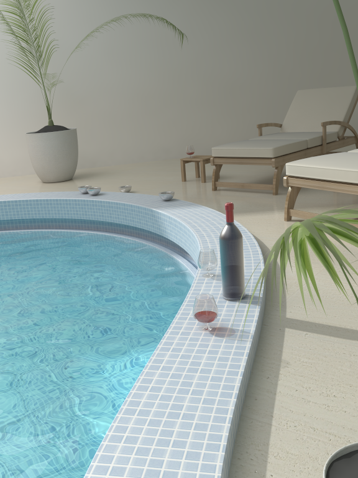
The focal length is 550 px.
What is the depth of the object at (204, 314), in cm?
219.5
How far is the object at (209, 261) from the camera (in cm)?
280.7
